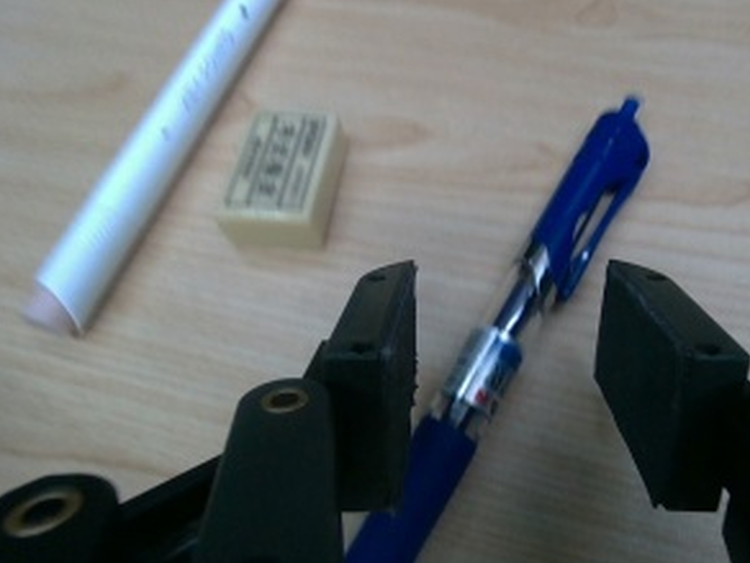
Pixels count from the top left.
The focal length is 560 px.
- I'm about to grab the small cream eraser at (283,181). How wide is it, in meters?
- 0.024 meters.
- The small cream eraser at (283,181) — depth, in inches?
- 4.9 inches.
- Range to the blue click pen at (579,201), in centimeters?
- 12.4 centimeters.
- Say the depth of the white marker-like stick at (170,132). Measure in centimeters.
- 13.8 centimeters.
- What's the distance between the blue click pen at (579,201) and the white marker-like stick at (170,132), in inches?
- 4.0 inches.
